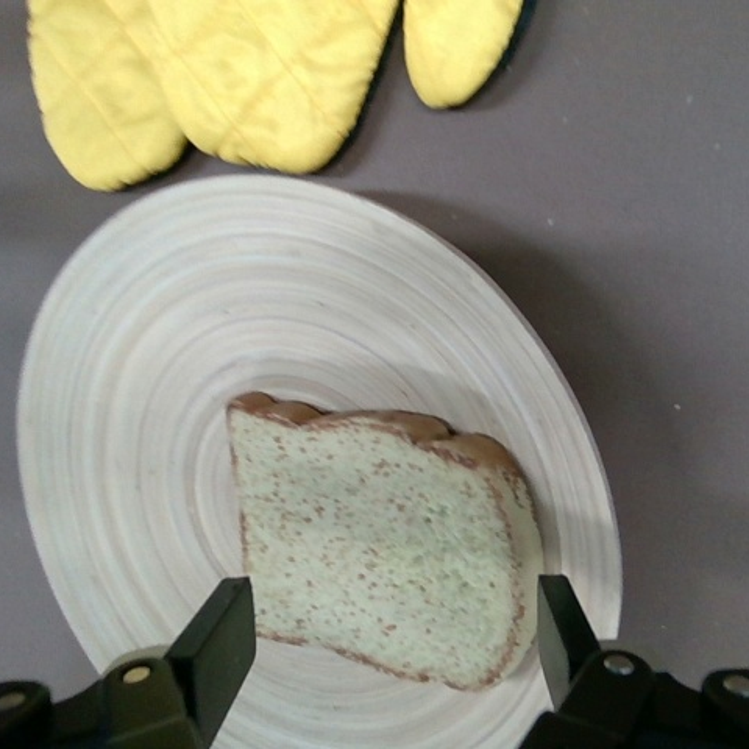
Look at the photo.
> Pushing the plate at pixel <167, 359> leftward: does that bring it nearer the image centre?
no
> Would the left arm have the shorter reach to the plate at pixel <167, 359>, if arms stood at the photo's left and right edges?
yes
